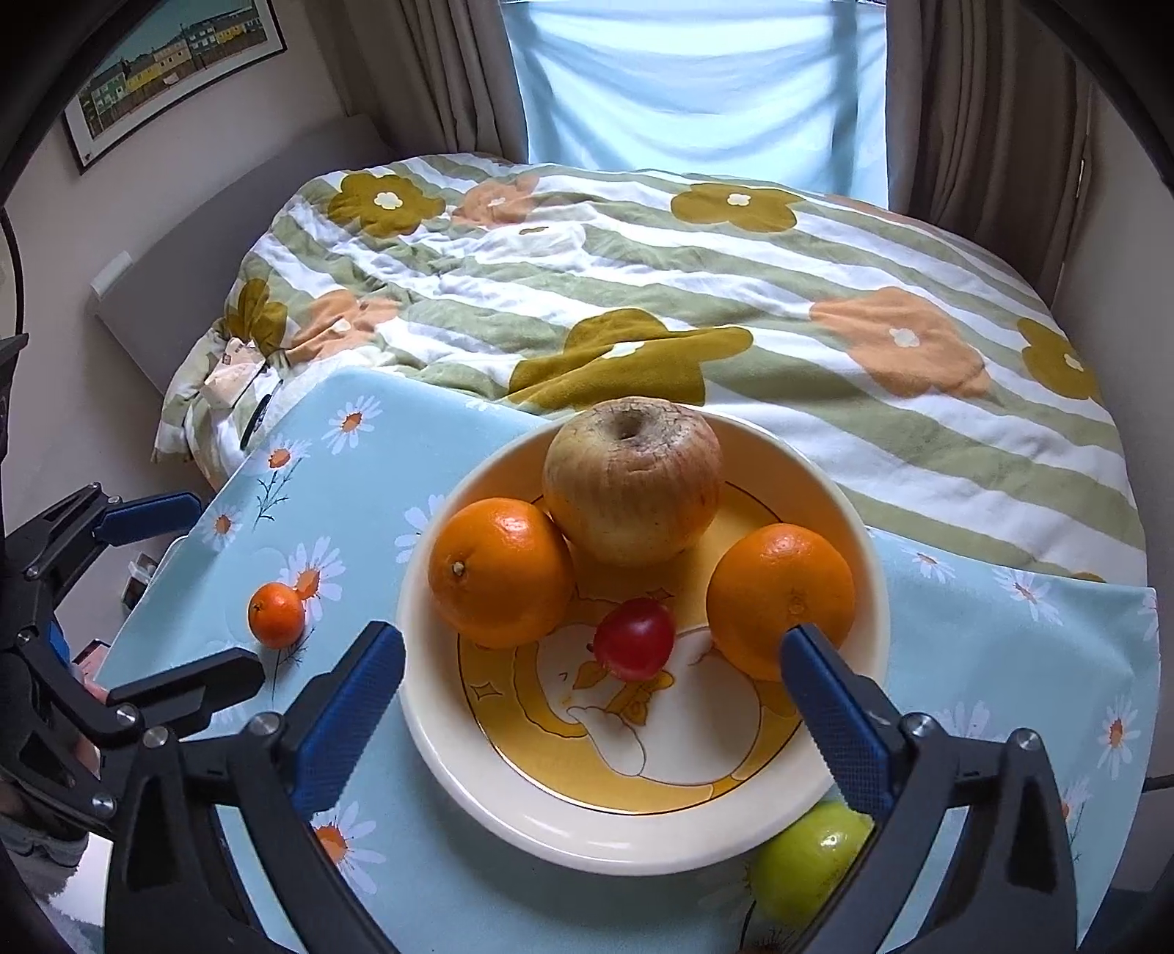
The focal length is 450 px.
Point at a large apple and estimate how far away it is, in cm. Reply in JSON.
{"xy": [630, 481], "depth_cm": 15.1}
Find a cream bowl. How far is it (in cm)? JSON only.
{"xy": [660, 830], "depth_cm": 12.9}
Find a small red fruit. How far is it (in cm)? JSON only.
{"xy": [634, 637], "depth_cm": 16.1}
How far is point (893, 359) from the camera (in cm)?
47.0
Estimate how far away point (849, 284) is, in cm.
57.3
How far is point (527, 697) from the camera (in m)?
0.18
